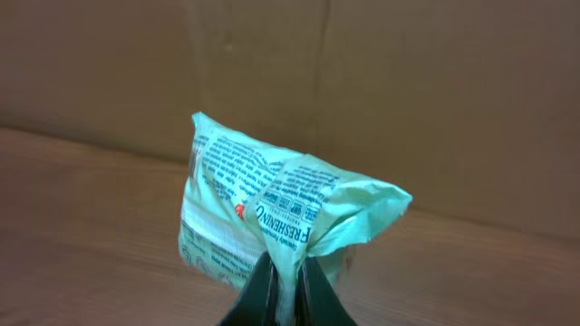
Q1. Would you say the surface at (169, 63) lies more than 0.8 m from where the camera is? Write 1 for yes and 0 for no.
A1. 0

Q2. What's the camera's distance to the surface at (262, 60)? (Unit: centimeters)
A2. 33.6 cm

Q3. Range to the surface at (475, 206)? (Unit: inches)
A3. 17.2 in

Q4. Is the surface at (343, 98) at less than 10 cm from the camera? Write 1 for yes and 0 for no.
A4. 0

